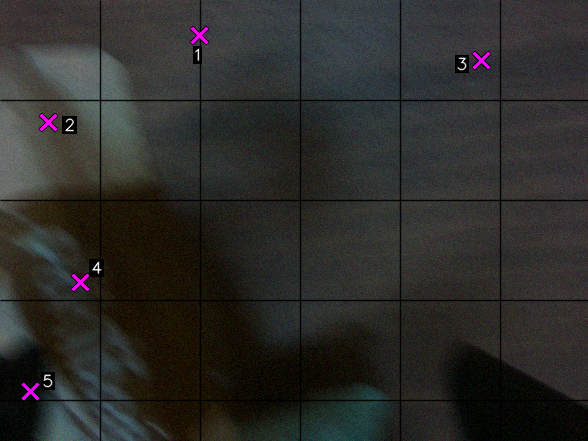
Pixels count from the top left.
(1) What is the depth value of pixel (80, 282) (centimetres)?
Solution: 8.7 centimetres
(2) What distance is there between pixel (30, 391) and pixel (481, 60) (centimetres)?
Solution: 15.3 centimetres
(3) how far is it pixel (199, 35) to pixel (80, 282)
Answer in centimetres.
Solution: 8.5 centimetres
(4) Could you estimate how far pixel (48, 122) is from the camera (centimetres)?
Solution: 9.7 centimetres
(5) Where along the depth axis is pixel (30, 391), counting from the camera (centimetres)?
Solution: 8.3 centimetres
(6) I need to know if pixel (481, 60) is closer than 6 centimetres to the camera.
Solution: no
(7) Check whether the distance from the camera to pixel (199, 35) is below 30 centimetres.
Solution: yes
